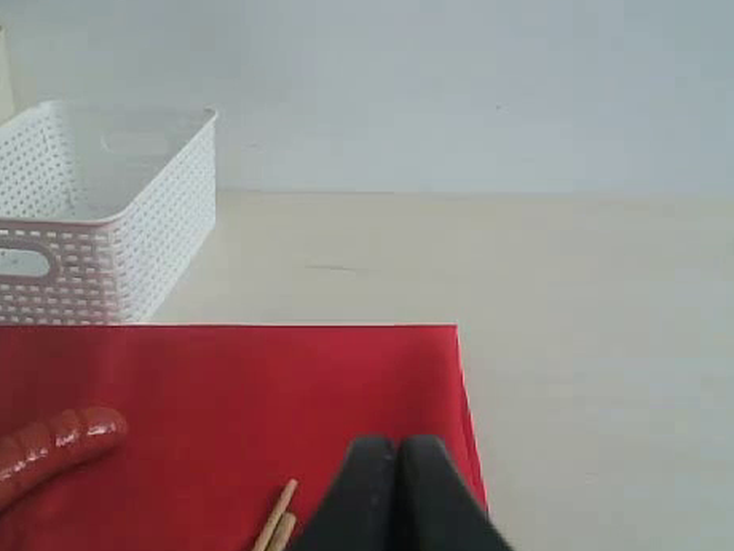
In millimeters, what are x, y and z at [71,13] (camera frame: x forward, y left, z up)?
(631, 232, 206)

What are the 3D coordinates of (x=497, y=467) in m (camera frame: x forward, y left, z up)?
(0.401, -0.067, -0.098)

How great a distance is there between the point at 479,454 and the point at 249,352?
0.148 metres

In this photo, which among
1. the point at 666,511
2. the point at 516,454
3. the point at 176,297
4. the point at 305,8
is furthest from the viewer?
the point at 305,8

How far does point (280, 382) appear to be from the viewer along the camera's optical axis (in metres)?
0.445

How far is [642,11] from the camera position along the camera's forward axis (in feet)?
1.988

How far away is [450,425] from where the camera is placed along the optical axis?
1.341ft

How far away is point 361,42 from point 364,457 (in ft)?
1.847

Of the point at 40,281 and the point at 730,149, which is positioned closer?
the point at 40,281

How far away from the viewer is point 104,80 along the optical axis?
0.659 m

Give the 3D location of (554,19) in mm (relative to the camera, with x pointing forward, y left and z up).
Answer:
(612, -146, 199)

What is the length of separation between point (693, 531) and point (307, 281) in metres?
0.299

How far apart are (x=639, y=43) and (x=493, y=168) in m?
0.151

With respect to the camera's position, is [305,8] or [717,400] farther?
[305,8]

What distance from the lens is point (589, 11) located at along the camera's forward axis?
608 mm

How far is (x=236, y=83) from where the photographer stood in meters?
0.653

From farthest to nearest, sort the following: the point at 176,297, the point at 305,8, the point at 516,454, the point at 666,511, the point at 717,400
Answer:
the point at 305,8 → the point at 176,297 → the point at 717,400 → the point at 516,454 → the point at 666,511

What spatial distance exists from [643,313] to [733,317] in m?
0.059

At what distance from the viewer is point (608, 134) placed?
0.660 m

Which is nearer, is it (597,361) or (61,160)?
(597,361)

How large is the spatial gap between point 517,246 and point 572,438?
21.7 centimetres

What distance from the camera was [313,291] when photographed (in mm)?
551

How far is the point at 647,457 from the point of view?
40.7 cm
